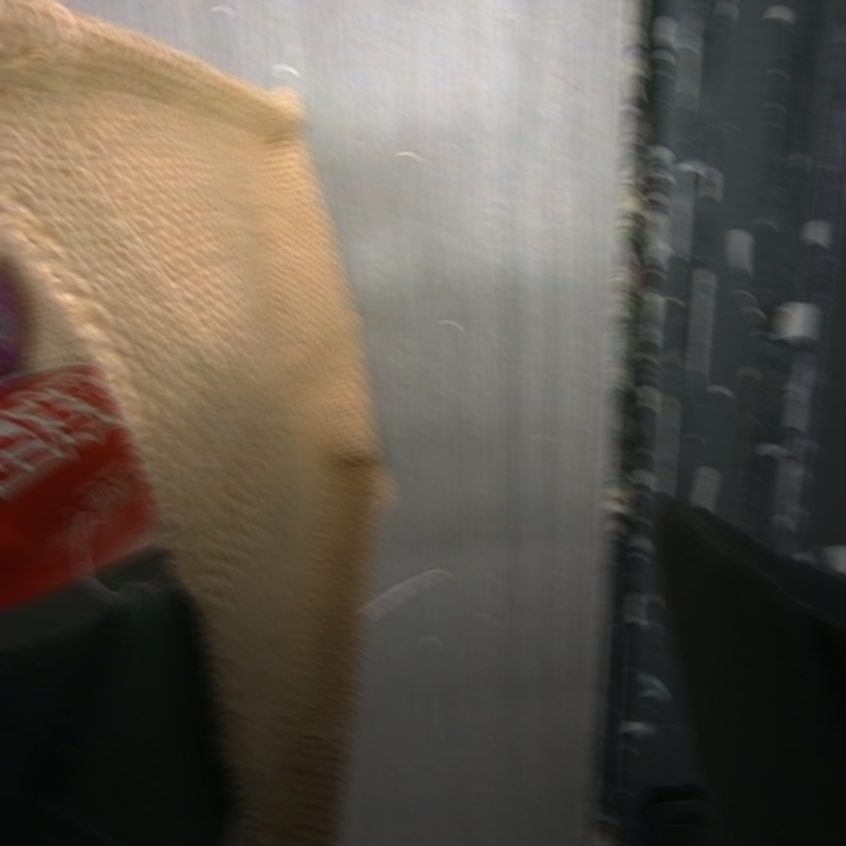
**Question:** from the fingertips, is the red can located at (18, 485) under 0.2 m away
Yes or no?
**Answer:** Yes

